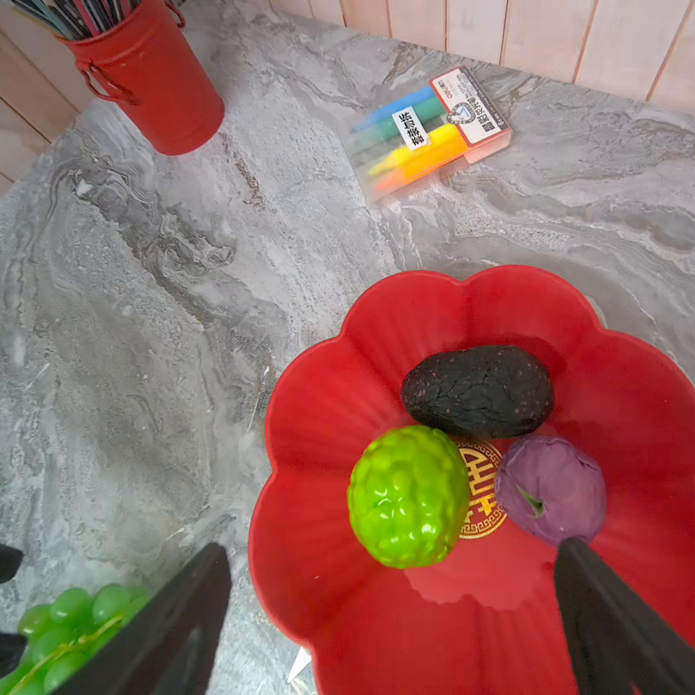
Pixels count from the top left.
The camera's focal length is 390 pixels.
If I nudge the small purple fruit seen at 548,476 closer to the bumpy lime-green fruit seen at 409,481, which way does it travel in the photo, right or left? left
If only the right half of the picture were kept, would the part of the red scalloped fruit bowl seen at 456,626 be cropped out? no
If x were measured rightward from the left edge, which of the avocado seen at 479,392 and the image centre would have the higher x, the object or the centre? the object
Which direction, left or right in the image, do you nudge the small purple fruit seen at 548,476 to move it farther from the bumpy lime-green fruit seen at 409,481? right
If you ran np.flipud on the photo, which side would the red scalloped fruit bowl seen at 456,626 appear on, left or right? right
